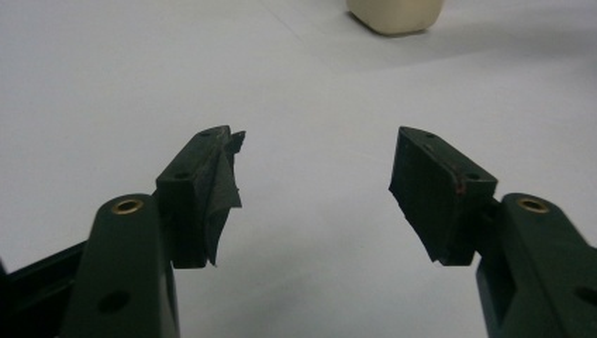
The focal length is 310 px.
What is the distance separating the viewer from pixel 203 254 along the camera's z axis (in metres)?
0.081

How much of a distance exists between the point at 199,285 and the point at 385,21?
0.285 metres

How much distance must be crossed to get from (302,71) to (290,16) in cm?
10.9

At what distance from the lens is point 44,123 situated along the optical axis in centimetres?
18.2

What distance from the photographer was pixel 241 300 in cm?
12.6

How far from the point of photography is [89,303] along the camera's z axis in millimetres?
50

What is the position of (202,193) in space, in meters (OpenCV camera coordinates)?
(-0.025, 0.006, 0.079)

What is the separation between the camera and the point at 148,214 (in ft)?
0.231

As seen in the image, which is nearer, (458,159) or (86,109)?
(458,159)

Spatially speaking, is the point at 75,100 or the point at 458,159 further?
the point at 75,100

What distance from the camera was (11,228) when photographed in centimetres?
13.6

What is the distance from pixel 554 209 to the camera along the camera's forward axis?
71 millimetres

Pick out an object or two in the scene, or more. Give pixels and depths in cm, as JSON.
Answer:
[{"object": "cup", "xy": [396, 16], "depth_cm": 29.0}]

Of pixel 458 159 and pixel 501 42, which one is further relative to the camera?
pixel 501 42

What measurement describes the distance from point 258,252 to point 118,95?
152 millimetres

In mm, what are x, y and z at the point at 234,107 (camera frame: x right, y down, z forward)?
(-44, -42, 210)

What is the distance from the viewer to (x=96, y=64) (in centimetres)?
22.9

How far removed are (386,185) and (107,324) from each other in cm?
15.4
